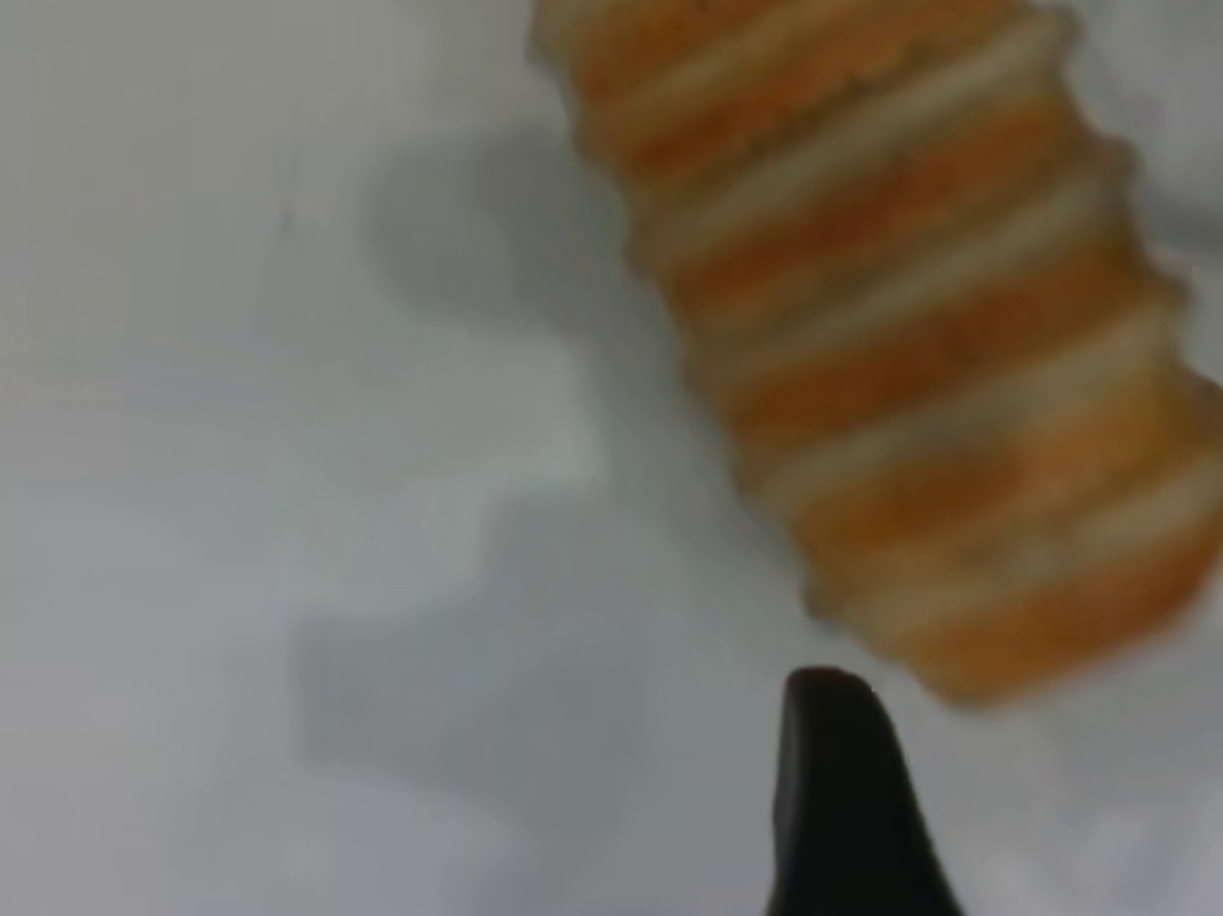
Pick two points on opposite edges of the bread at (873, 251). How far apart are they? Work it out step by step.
True size ≈ 6.1 cm
Edges: (686, 334), (1118, 144)
Apparent size = √((1118 − 686)² + (334 − 144)²) = 472 px
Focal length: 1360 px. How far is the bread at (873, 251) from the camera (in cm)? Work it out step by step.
Distance from the camera = focal length × true size / apparent size = 1360 × 6.1 / 472 = 17.6 cm
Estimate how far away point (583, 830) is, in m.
0.225
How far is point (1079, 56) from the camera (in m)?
0.208
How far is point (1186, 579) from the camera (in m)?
0.177
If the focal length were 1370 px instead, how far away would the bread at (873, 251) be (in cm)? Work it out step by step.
Distance from the camera = focal length × true size / apparent size = 1370 × 6.1 / 472 = 17.7 cm
